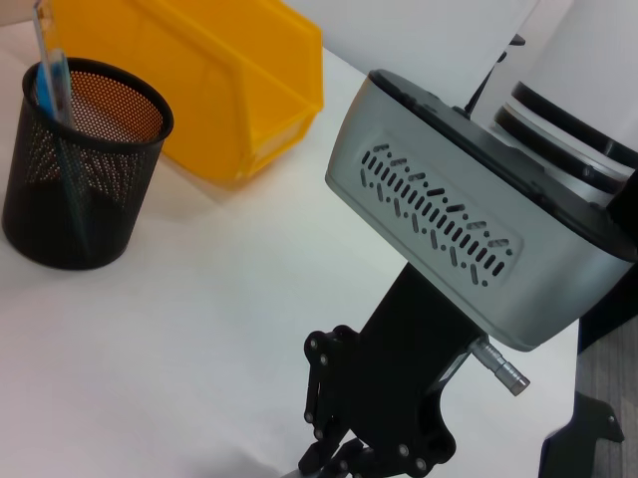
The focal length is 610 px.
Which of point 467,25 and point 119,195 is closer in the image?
point 119,195

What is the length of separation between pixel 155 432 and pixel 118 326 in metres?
0.072

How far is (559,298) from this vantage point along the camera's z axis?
0.134 metres

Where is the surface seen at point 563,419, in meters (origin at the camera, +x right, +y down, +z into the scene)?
(0.199, 0.142, 0.487)

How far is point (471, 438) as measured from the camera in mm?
428

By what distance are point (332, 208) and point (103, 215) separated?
24.5 cm

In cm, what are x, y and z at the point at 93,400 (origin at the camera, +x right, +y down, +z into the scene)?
(-11.7, 8.5, 32.6)

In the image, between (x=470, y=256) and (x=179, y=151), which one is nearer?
(x=470, y=256)

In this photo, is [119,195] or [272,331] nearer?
[119,195]

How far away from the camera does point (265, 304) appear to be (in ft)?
1.422

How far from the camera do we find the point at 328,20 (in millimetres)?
843

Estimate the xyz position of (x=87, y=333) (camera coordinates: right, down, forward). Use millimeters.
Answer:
(-130, 53, 354)

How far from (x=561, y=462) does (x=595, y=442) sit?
189 mm

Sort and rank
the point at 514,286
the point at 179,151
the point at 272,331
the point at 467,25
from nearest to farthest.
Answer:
the point at 514,286 < the point at 272,331 < the point at 179,151 < the point at 467,25

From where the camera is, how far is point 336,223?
54.4cm

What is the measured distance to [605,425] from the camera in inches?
64.80

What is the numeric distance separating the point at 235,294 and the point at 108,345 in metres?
0.100

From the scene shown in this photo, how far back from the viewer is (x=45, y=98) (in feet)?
1.047

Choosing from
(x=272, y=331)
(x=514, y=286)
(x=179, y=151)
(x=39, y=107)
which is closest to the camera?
(x=514, y=286)

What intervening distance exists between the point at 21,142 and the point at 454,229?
273 mm

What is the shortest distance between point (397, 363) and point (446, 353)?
0.023 meters

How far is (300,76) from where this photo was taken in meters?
0.549

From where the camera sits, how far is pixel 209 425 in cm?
34.6
